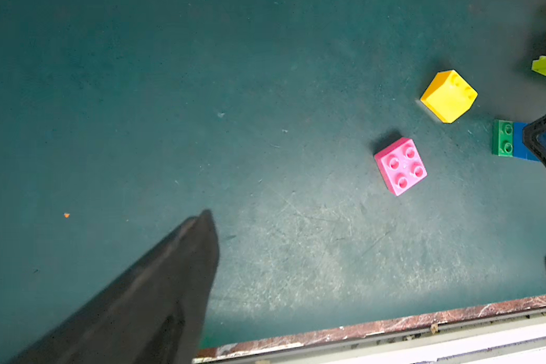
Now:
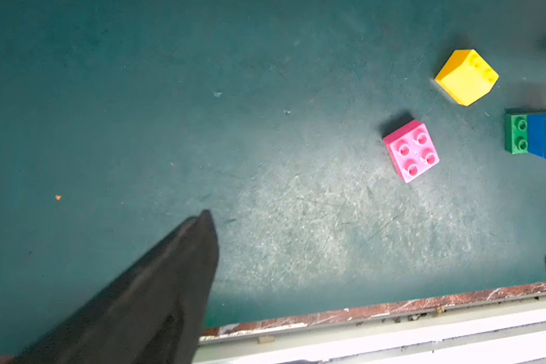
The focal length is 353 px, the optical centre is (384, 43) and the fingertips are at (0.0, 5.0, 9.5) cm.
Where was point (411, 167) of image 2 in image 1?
[401, 180]
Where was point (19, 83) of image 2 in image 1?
[36, 105]
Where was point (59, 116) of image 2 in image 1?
[72, 136]
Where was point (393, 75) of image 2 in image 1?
[382, 96]
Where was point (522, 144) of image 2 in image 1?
[508, 147]
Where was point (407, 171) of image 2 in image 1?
[397, 185]
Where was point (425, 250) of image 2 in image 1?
[417, 266]
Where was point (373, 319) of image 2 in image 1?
[368, 340]
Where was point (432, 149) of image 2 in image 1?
[420, 163]
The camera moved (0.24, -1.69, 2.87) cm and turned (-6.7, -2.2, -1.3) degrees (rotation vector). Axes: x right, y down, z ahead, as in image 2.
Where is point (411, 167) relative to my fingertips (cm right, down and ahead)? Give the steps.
Same point in image 1: (401, 180)
Lens distortion: small
Without the rotation = (401, 180) rotated by (6.7, 2.2, 1.3) degrees = (411, 135)
Shift in y = 135 - 167 = -32 px
Pixels from centre = 135 - 43 = 92 px
Depth = (focal length · move down - pixels from centre · move ahead) / shift = (353 · (-1.69) - 92 · 2.87) / (-32) = (-596.57 - 264.04) / (-32) = -860.61 / (-32) = 26.9 cm
Right of the camera ≈ 2.0 cm
Down from the camera ≈ 8.9 cm
From the fingertips = (right, down, depth) - fingertips = (2.0, 8.9, 26.9) - (0.0, 5.0, 9.5) = (2.0, 3.9, 17.4) cm
Between the fingers? no
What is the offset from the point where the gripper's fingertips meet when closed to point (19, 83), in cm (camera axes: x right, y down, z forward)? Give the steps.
Same point in image 1: (36, 105)
Lens distortion: small
Without the rotation = (36, 105) rotated by (6.7, 2.2, 1.3) degrees = (65, 54)
Shift in x = 65 - 19 = 46 px
Pixels from centre = 65 - 384 = -319 px
Depth = (focal length · move right - pixels from centre · move ahead) / shift = (353 · 0.24 - (-319) · 2.87) / 46 = (84.72 - (-915.53)) / 46 = 1000.25 / 46 = 21.7 cm
Right of the camera ≈ -22.6 cm
Down from the camera ≈ 2.3 cm
From the fingertips = (right, down, depth) - fingertips = (-22.6, 2.3, 21.7) - (0.0, 5.0, 9.5) = (-22.6, -2.7, 12.2) cm
Between the fingers? no
